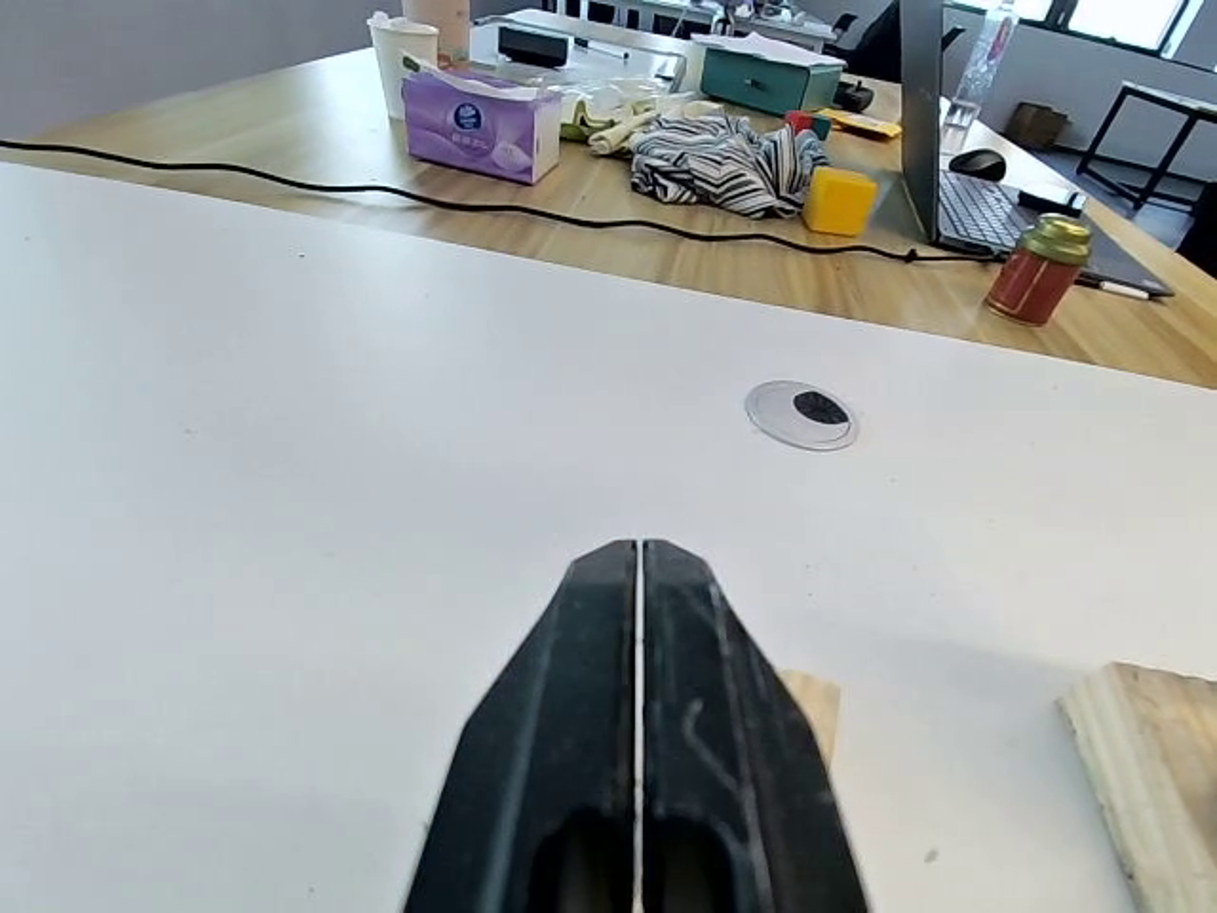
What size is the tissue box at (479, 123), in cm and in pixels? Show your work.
True size ≈ 14.4 cm
Edges: (405, 106), (557, 142)
Apparent size = √((557 - 405)² + (142 - 106)²) = 156 px
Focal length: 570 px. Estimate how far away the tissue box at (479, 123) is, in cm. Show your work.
Distance = focal length · true size / apparent size = 570 · 14.4 / 156 = 52.6 cm
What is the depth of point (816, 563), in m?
0.235
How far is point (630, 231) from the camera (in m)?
0.504
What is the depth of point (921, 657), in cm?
20.9
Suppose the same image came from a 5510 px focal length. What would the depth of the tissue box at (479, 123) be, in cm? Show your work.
Distance = focal length · true size / apparent size = 5510 · 14.4 / 156 = 508.6 cm
